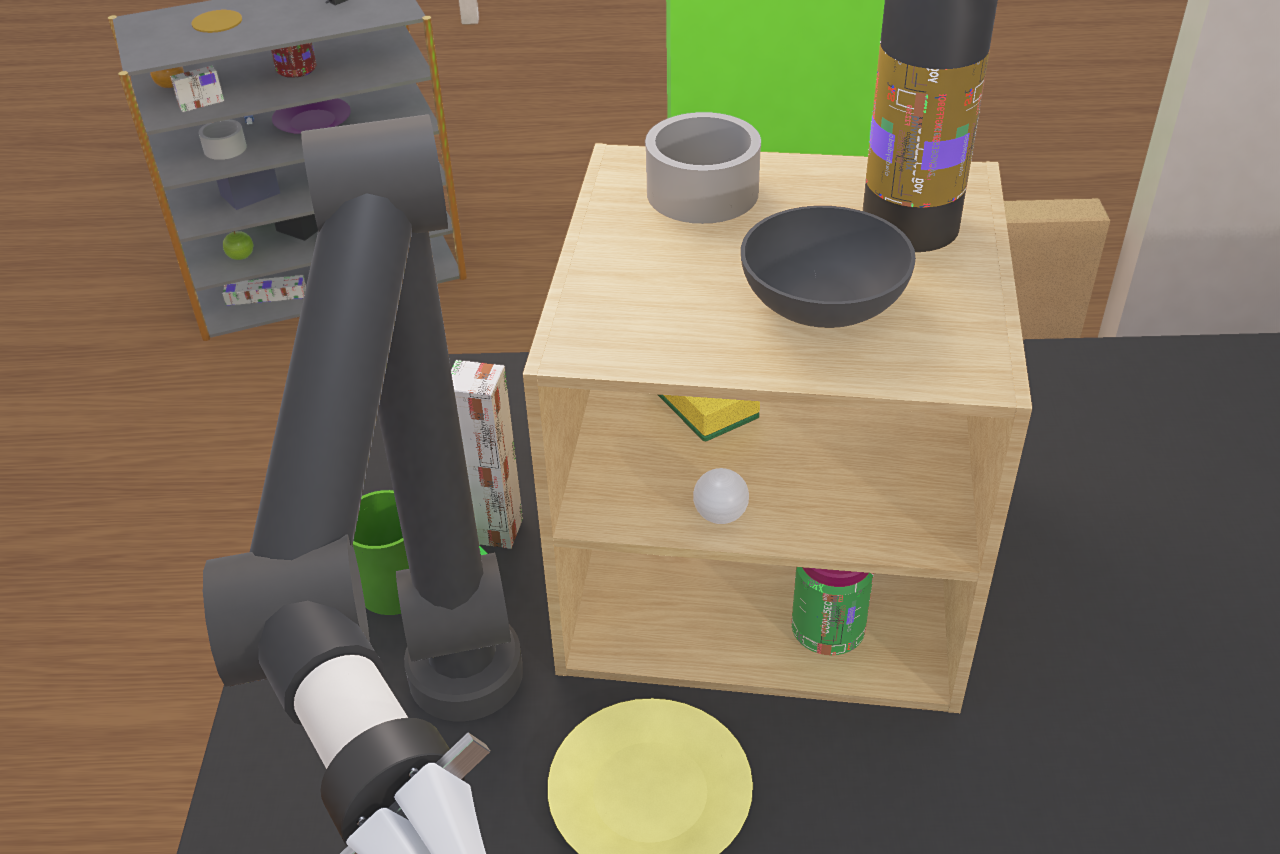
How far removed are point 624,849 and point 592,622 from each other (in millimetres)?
222

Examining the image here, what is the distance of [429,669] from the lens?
1.073 m

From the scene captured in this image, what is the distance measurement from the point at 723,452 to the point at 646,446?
64mm

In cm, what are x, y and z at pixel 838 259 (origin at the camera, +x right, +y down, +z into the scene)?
(14.8, -12.5, 96.2)

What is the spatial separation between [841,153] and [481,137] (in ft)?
5.661

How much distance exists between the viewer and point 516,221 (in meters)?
3.356

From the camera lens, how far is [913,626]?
3.698ft

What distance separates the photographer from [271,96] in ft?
9.061

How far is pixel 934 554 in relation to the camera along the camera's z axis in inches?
38.27

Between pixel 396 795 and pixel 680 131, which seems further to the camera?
pixel 680 131

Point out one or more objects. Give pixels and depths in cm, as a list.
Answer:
- ball [721,496]: 97.2 cm
- jar [830,609]: 105.9 cm

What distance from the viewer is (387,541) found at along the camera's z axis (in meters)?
1.197

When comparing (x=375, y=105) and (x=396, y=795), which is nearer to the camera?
(x=396, y=795)

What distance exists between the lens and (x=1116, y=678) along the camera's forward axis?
1093mm

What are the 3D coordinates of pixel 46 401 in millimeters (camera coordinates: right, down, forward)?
(-1312, -56, 2859)

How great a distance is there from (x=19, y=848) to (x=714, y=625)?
4.821 ft

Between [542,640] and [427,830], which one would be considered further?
[542,640]

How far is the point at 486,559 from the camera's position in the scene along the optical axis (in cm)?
104.1
